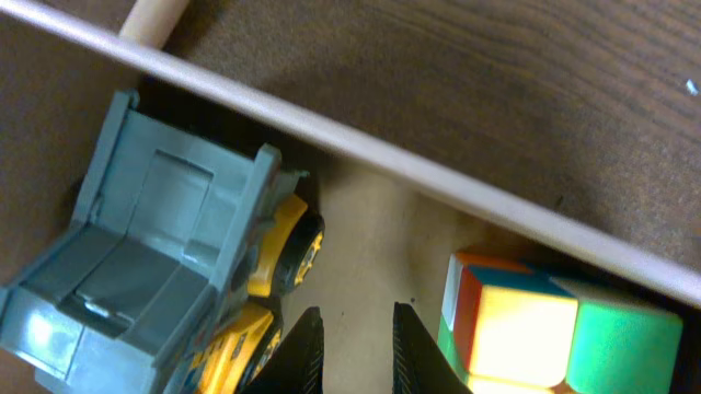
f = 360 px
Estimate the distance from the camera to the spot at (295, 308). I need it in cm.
Its depth is about 15.3 cm.
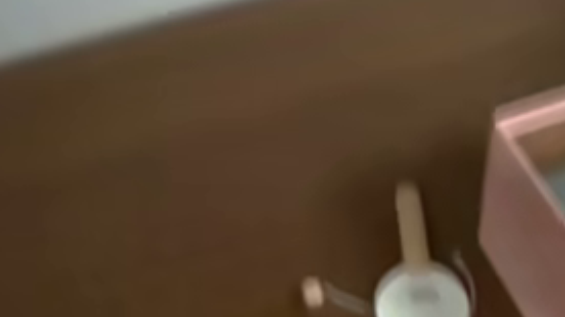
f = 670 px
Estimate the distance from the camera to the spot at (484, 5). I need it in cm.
Its depth is about 54.8 cm.
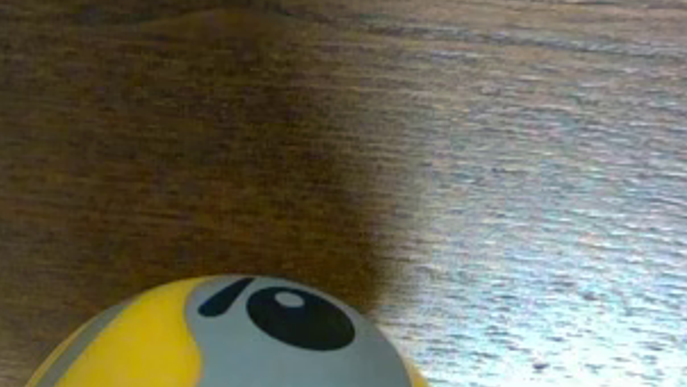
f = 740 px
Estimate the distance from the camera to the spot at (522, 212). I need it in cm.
Its depth is about 11.0 cm.
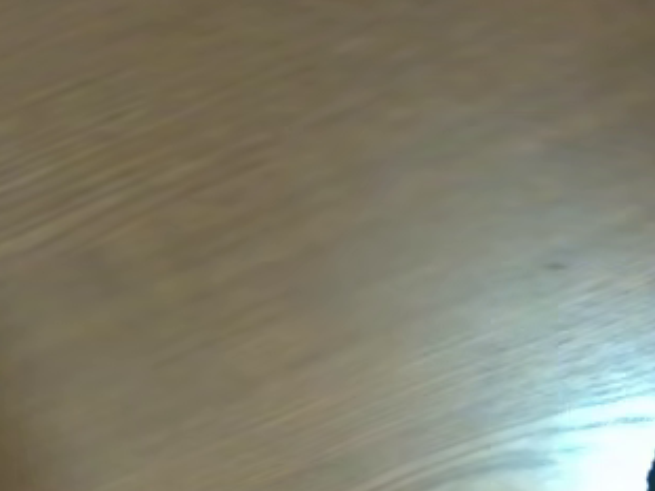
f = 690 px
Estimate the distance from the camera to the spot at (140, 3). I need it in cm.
Its depth is about 25.3 cm.
